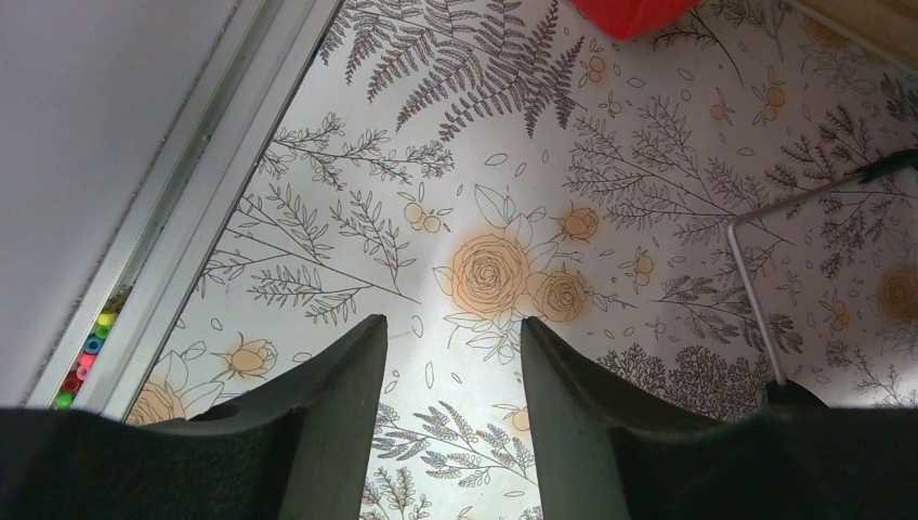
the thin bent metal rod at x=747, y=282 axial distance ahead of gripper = 8.3 centimeters.
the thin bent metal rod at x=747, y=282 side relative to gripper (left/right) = Right.
